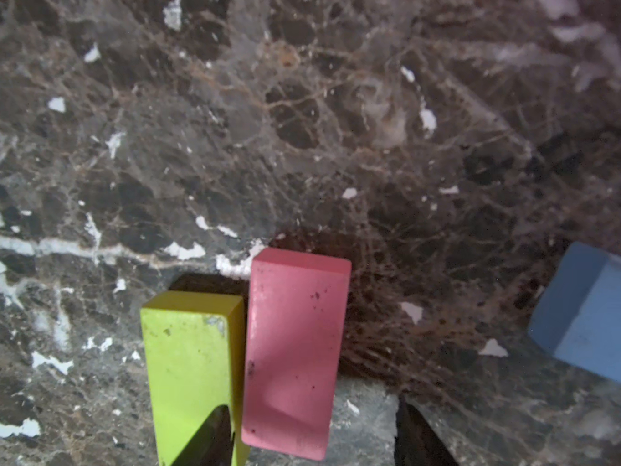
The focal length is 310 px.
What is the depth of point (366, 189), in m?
0.092
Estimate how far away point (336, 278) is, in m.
0.085
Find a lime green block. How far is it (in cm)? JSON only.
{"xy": [192, 324], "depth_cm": 9.5}
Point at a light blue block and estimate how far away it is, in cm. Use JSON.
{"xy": [620, 320], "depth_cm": 7.7}
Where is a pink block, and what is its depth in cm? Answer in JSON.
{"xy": [298, 290], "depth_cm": 8.8}
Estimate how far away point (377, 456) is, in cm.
11.1
